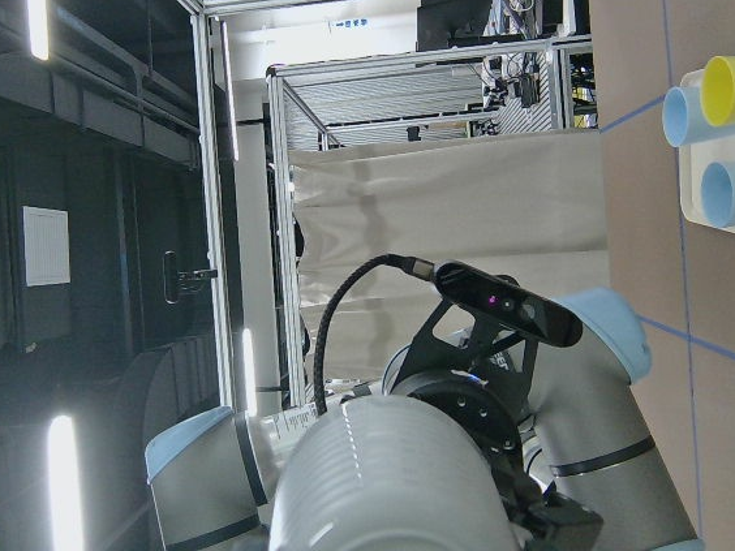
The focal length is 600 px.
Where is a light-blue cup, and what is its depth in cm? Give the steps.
Position in the image: (729, 183)
Endpoints: (730, 162), (730, 226)
Span in pixels = 226 - 162 = 64 px
Real span ≈ 7.0 cm
Distance from the camera = focal length × real span / span in pixels = 600 × 7.0 / 64 = 65.6 cm
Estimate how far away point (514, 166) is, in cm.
191.7
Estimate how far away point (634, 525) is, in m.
0.417
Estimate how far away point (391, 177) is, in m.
1.985
